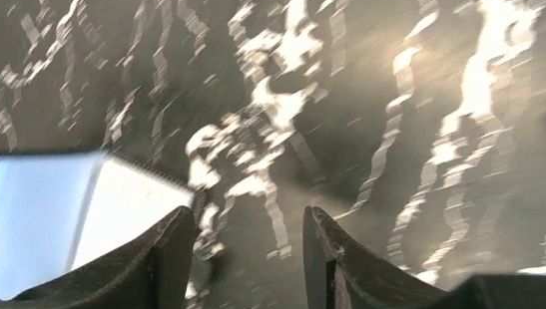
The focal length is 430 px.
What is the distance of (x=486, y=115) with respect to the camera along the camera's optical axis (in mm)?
220

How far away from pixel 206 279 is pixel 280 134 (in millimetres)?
104

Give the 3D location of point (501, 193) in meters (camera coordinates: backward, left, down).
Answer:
(-0.223, -0.118, 0.020)

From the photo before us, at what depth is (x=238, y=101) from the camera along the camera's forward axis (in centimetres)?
25.0

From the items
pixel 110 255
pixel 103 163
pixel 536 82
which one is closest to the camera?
pixel 110 255

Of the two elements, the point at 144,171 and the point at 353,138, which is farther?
the point at 144,171

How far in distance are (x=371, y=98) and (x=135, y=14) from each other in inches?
5.81

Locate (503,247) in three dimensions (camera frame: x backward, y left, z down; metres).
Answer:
(-0.226, -0.121, 0.049)

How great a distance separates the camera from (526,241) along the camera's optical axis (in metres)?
0.223

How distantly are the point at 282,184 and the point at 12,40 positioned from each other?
20.1 cm

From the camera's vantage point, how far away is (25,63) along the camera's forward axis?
0.281 metres

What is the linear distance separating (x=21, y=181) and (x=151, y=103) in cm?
8.4

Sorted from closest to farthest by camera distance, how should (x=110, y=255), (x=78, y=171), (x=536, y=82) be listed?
(x=110, y=255)
(x=536, y=82)
(x=78, y=171)

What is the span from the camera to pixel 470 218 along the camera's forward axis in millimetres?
228

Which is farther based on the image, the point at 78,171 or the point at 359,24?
the point at 78,171

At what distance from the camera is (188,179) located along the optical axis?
264 millimetres

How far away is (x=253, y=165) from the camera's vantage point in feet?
0.829

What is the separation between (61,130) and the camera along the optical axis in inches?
11.06

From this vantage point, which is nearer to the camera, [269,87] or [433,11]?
[433,11]

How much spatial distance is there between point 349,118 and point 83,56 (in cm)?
16.9

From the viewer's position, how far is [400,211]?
236 mm

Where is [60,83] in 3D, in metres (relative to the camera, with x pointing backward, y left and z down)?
(-0.276, 0.137, -0.046)

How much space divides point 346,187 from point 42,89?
0.205 metres
